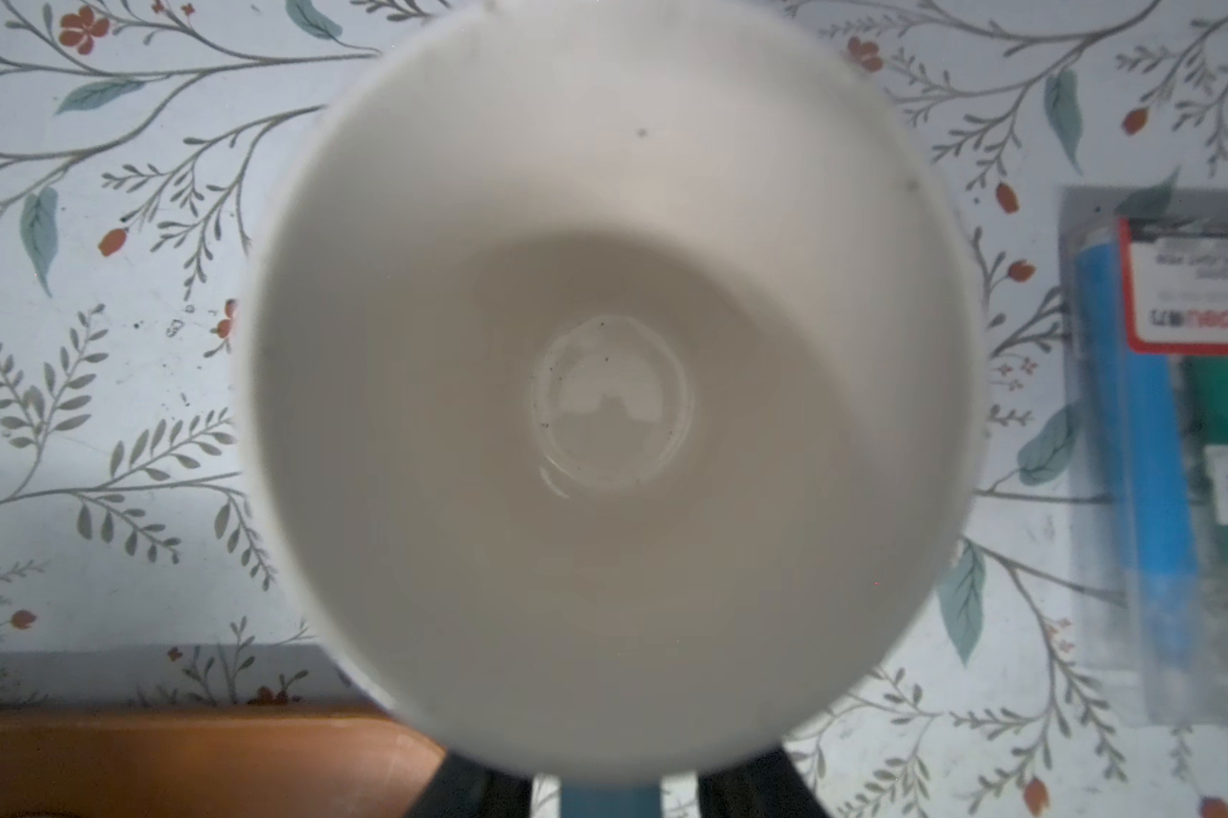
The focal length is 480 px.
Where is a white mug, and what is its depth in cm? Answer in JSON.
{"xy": [611, 357], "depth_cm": 14.0}
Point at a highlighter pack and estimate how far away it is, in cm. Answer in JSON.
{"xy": [1186, 330], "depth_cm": 14.1}
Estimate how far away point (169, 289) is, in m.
0.16
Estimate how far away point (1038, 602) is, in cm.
15.3
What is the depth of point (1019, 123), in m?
0.16
